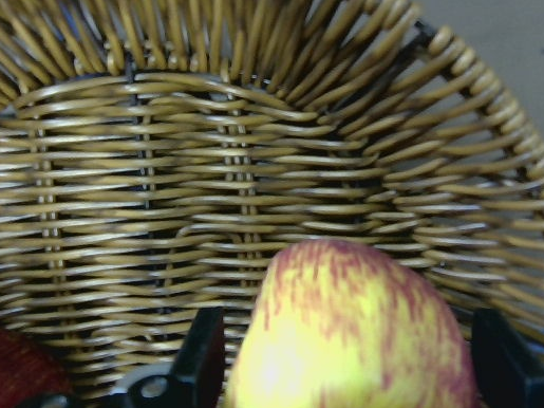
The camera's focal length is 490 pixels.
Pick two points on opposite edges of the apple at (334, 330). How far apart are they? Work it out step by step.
Physical size: about 5.5 cm
Endpoints: (247, 330), (460, 330)
Apparent size = 460 - 247 = 213 px
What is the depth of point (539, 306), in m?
0.156
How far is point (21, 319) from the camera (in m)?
0.166
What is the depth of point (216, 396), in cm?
10.4
